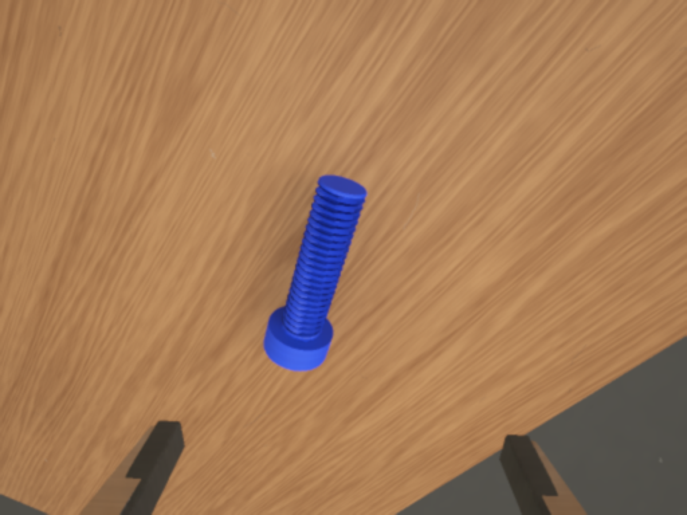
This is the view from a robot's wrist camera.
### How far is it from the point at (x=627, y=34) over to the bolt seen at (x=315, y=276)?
10.9 centimetres or so.

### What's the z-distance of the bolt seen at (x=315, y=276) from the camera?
The camera is 12.4 centimetres from the bolt seen at (x=315, y=276).

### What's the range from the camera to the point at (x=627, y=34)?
Estimated at 10.1 centimetres.

